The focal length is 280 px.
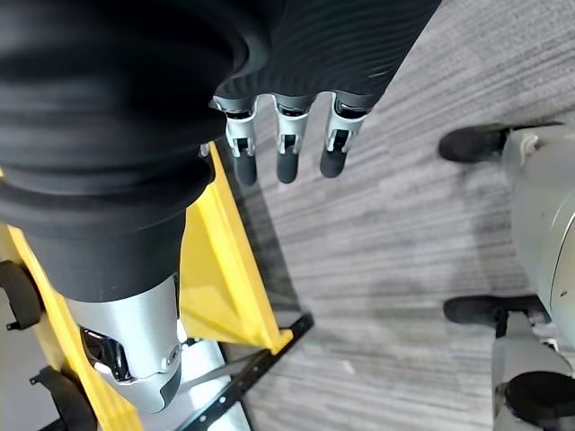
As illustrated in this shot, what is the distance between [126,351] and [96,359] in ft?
0.035

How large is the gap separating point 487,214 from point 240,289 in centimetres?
55.4

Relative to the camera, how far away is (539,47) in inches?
16.92

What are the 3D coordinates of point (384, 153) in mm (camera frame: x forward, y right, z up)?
(606, 236, 163)

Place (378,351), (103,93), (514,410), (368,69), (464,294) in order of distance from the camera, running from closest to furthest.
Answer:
1. (103,93)
2. (368,69)
3. (514,410)
4. (464,294)
5. (378,351)

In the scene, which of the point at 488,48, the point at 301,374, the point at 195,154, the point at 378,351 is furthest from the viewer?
the point at 301,374

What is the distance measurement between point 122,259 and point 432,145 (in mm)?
617

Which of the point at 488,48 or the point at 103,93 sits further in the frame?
the point at 488,48

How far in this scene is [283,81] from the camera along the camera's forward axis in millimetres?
97

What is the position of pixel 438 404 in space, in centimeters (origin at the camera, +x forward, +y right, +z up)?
(68.9, 39.8, -42.4)

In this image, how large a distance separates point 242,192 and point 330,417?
2.616 ft

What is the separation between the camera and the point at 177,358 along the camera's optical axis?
95 mm

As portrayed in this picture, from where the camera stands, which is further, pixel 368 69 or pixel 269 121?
pixel 269 121

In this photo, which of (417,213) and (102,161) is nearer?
(102,161)

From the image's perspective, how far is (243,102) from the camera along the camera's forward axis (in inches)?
5.35

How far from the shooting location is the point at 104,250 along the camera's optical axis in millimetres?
62

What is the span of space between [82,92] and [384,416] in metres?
0.994

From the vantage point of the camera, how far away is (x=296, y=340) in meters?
0.786

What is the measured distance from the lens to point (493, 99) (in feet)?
1.577

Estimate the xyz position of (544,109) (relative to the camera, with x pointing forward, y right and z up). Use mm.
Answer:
(447, 430, 191)

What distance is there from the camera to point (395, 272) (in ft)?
2.174

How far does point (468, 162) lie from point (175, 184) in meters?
0.607

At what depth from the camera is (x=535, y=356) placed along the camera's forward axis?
33.0cm
